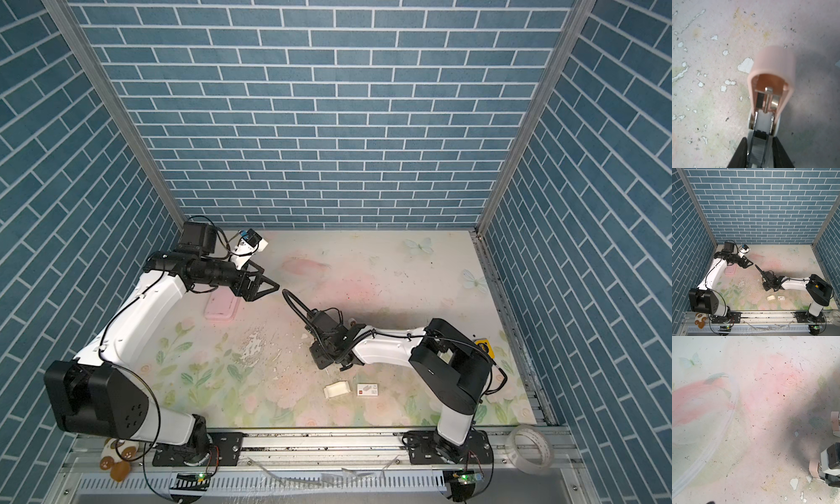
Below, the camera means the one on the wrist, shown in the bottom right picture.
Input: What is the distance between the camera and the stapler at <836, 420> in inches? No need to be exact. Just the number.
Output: 12
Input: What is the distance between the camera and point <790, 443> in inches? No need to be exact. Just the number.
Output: 14
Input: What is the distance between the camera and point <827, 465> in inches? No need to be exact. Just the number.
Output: 8
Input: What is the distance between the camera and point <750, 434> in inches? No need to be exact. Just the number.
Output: 14
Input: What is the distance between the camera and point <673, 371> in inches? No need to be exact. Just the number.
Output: 15
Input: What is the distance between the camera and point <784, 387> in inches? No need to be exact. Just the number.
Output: 16
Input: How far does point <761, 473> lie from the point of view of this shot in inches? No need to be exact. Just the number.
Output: 13
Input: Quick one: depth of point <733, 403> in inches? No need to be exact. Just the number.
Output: 15
